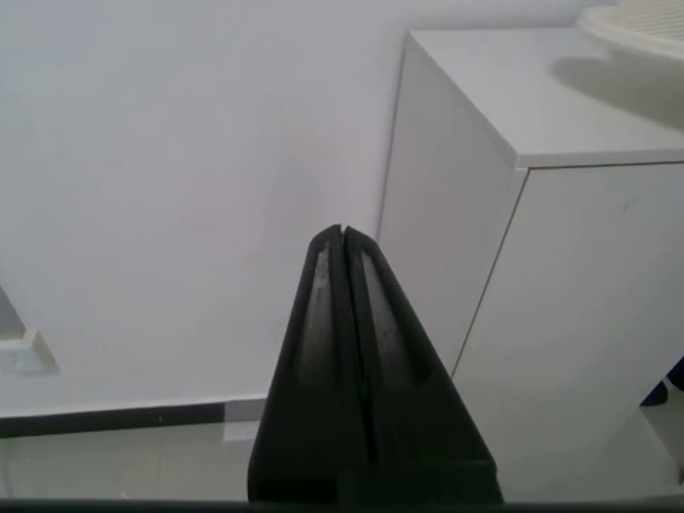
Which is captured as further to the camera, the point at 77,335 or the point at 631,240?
the point at 77,335

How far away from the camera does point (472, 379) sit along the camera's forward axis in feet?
1.487

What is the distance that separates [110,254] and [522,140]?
1.787ft

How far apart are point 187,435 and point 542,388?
702 millimetres

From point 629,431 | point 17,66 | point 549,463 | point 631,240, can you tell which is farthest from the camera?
point 629,431

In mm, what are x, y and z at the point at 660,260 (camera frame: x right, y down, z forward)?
(245, 3, 381)

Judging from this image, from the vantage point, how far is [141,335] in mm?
744

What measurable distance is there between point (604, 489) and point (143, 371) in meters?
0.807

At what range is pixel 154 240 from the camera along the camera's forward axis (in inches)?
24.52

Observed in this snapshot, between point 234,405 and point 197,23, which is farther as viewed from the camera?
point 234,405

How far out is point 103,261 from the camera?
24.89 inches

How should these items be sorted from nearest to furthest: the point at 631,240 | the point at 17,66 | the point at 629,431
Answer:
the point at 631,240 → the point at 17,66 → the point at 629,431

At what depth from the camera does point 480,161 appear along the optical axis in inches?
13.80

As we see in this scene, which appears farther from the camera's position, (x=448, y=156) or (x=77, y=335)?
(x=77, y=335)

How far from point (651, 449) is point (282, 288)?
707 mm

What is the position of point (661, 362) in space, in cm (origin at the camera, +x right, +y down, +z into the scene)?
(33.1, 11.0, 51.0)

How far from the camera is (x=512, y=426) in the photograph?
0.549 m

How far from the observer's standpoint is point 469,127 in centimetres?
36.5

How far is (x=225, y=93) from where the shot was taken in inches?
20.14

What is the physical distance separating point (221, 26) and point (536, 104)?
313 millimetres

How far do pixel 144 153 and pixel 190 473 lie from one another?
63.2 cm

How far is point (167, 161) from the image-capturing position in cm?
55.2

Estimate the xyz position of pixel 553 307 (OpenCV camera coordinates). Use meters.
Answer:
(0.172, 0.041, 0.397)
